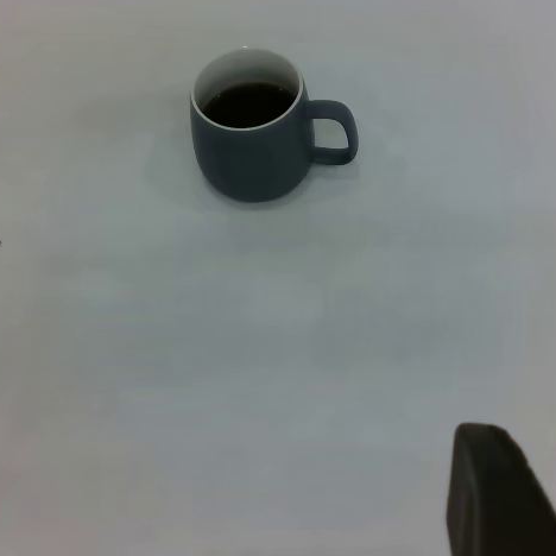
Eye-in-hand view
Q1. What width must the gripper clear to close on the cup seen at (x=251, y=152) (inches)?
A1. ~3.9 inches

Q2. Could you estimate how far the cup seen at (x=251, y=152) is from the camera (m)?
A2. ~0.502 metres

